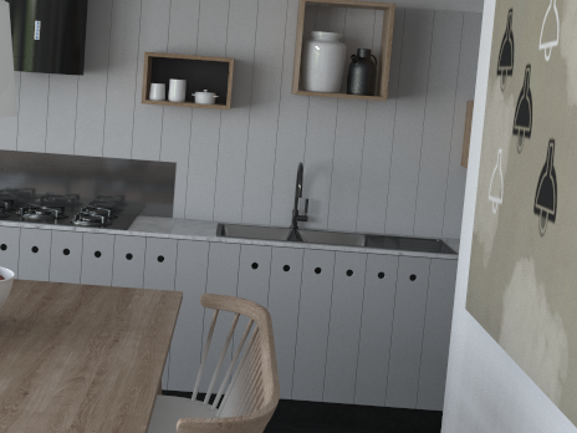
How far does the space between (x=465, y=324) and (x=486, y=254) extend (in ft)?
1.87

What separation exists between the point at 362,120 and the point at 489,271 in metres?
2.39

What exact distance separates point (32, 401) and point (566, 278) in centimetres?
132

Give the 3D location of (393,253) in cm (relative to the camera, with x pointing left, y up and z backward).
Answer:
(-50, -18, -533)

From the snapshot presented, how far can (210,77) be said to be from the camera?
575 cm

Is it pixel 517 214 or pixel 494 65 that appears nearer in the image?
pixel 517 214

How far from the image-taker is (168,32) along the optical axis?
571cm

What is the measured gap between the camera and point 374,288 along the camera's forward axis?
5352 mm

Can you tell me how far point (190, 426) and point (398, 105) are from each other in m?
3.70

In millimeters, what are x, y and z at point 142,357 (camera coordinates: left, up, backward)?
(404, -391, -3030)

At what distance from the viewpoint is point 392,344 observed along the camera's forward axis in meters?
5.39

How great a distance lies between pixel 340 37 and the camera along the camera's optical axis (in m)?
5.58

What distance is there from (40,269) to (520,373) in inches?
108

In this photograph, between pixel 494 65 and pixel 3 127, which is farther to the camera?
pixel 3 127

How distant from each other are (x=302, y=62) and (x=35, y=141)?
147 centimetres

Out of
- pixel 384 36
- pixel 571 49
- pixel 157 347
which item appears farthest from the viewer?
pixel 384 36

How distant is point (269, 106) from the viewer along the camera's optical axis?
228 inches

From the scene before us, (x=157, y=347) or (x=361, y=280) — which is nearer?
(x=157, y=347)

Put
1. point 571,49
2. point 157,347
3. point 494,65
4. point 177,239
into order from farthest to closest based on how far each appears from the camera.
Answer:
point 177,239, point 494,65, point 157,347, point 571,49

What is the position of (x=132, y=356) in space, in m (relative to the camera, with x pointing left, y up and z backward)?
(0.43, -0.39, -3.03)

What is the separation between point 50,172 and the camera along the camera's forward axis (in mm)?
5780

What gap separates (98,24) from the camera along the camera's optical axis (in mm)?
5689

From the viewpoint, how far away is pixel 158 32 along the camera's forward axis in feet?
18.7
